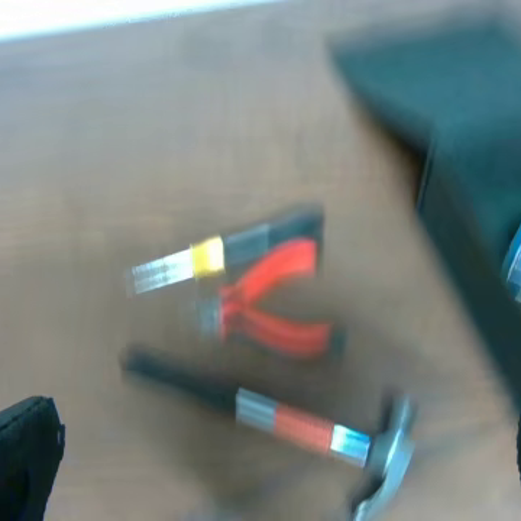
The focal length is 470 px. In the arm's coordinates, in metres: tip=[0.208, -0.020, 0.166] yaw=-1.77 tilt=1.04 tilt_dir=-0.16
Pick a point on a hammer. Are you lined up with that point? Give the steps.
Hammer: at (379, 453)
Where the gripper would land if it went straight down: (313, 515)
Error right in the picture ~ 0.036 m
Error up in the picture ~ 0.029 m
Picture right, in the arm's axes = (cos(yaw), sin(yaw)) = (cos(-1.77), sin(-1.77)) = (-0.198, -0.980)
Picture up, in the arm's axes = (-sin(yaw), cos(yaw)) = (0.980, -0.198)
Move = error right * picture right + error up * picture up = 0.036 * (-0.198, -0.980) + 0.029 * (0.980, -0.198) = (0.021, -0.041) m
New position = tip + move = (0.208, -0.020) + (0.021, -0.041) = (0.229, -0.061) m
Distance to move = sqrt(0.021**2 + (-0.041)**2) = 0.046 m
Lined up (within 0.02 m)? 0.046 >= 0.02, so no
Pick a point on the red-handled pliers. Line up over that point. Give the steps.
Red-handled pliers: at (295, 339)
Where the gripper would land if it went straight down: (313, 515)
Error right in the picture ~ -0.008 m
Error up in the picture ~ 0.101 m
Picture right, in the arm's axes = (cos(yaw), sin(yaw)) = (cos(-1.77), sin(-1.77)) = (-0.198, -0.980)
Picture up, in the arm's axes = (-sin(yaw), cos(yaw)) = (0.980, -0.198)
Move = error right * picture right + error up * picture up = -0.008 * (-0.198, -0.980) + 0.101 * (0.980, -0.198) = (0.101, -0.012) m
New position = tip + move = (0.208, -0.020) + (0.101, -0.012) = (0.309, -0.032) m
Distance to move = sqrt(0.101**2 + (-0.012)**2) = 0.102 m
Lined up already (within 0.02 m)? 0.102 >= 0.02, so no
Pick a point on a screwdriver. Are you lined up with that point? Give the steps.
Screwdriver: at (222, 252)
Where the gripper would land if it went straight down: (313, 515)
Error right in the picture ~ -0.062 m
Error up in the picture ~ 0.169 m
Picture right, in the arm's axes = (cos(yaw), sin(yaw)) = (cos(-1.77), sin(-1.77)) = (-0.198, -0.980)
Picture up, in the arm's axes = (-sin(yaw), cos(yaw)) = (0.980, -0.198)
Move = error right * picture right + error up * picture up = -0.062 * (-0.198, -0.980) + 0.169 * (0.980, -0.198) = (0.178, 0.027) m
New position = tip + move = (0.208, -0.020) + (0.178, 0.027) = (0.386, 0.007) m
Distance to move = sqrt(0.178**2 + 0.027**2) = 0.180 m
Lined up (within 0.02 m)? 0.180 >= 0.02, so no
